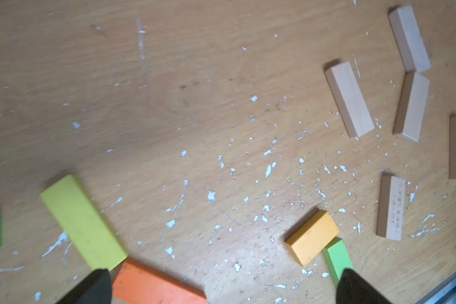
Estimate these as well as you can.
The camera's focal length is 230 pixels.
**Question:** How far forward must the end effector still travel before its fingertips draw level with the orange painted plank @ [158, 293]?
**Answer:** 0.078 m.

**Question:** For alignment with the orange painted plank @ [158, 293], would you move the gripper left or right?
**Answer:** Left.

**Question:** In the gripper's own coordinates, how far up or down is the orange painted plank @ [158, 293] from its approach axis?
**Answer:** Down 0.127 m.

